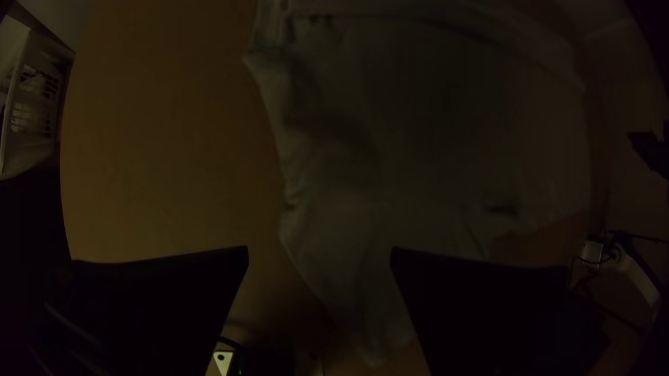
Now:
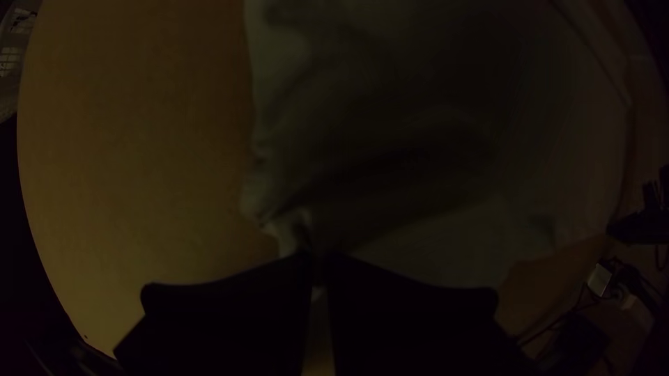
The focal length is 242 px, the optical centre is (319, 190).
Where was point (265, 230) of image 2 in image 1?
[297, 252]
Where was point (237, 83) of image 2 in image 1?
[270, 163]
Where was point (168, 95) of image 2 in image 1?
[223, 172]
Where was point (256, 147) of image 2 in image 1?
[287, 202]
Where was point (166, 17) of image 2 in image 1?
[211, 116]
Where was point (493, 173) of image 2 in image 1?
[438, 193]
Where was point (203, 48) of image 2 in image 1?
[243, 141]
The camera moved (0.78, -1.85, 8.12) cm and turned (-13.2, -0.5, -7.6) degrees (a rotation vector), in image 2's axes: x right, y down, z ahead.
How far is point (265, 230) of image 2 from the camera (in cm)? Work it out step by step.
In image 1: (297, 252)
Lens distortion: small
With the camera's turn undone = (297, 252) rotated by (13.2, 0.5, 7.6) degrees = (296, 192)
Shift in y = 192 - 230 = -38 px
Pixels from centre = 192 - 190 = 2 px
Depth = (focal length * move down - pixels from centre * move ahead) / shift = (242 * (-1.85) - 2 * 8.12) / (-38) = (-447.7 - 16.24) / (-38) = -463.94 / (-38) = 12.2 cm
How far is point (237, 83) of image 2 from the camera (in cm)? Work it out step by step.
In image 1: (270, 163)
Lens distortion: too large to triangulate
Estimated depth: about 10.8 cm
